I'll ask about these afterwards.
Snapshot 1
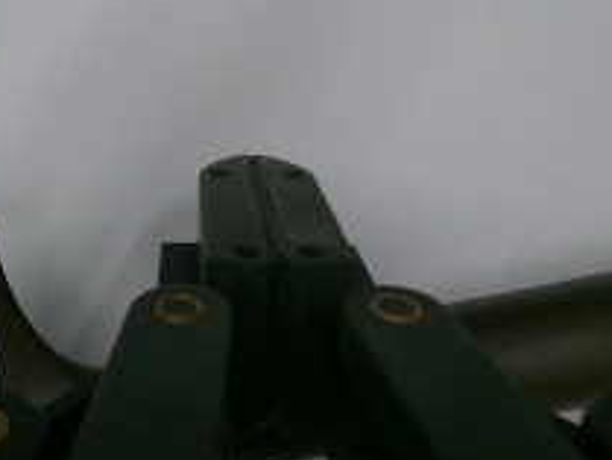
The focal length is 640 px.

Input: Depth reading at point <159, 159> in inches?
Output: 4.6 inches
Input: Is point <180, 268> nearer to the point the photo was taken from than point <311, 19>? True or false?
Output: true
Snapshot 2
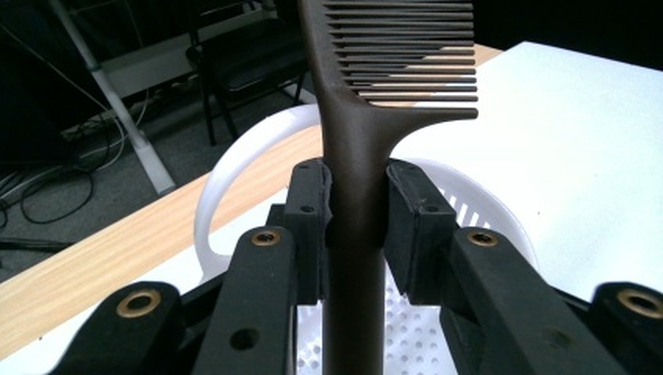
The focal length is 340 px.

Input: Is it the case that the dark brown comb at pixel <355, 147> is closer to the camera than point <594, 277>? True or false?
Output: true
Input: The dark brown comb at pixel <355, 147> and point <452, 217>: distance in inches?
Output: 1.4 inches
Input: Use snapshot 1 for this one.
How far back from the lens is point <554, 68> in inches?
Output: 5.0 inches
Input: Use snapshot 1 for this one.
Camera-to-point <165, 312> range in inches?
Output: 2.7 inches
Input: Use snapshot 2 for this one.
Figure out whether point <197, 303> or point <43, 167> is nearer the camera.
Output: point <197, 303>
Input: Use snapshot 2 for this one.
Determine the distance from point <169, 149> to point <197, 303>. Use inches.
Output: 61.1 inches
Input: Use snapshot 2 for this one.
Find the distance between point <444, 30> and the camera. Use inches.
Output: 4.1 inches
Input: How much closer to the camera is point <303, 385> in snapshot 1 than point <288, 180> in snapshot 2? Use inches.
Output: 9.3 inches
